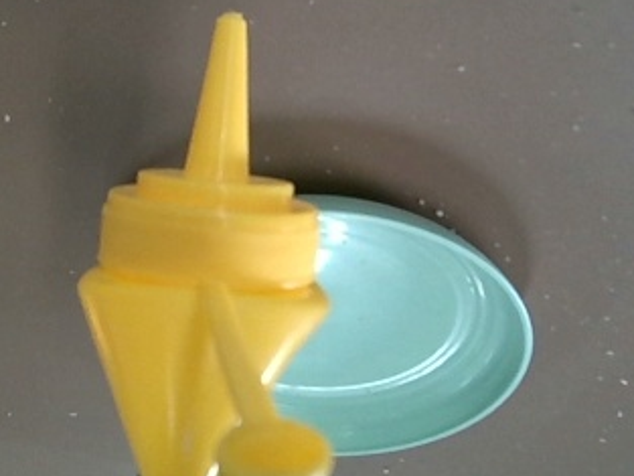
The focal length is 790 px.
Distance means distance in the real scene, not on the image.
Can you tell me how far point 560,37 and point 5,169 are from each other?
0.727 ft

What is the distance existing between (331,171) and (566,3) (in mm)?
105

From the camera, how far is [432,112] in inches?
11.44

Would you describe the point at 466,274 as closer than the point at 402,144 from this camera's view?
No

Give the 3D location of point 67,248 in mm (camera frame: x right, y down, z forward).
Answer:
(-116, 5, 355)

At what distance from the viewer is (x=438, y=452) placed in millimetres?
486

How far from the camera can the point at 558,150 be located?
0.303 metres

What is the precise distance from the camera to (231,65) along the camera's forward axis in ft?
0.529

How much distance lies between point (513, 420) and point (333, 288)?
0.524 feet

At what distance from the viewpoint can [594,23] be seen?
26.3cm

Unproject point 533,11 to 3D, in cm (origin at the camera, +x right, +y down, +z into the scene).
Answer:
(7.0, -7.4, 26.0)

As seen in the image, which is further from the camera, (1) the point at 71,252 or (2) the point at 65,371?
(2) the point at 65,371

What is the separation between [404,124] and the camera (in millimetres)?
295

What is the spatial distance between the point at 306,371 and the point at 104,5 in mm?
226

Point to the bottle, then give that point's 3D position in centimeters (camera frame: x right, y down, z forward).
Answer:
[201,304], at (-2.1, 1.2, 13.8)

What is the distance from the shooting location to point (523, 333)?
13.68 inches

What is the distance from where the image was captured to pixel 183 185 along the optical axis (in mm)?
146

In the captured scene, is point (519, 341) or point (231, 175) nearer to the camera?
point (231, 175)
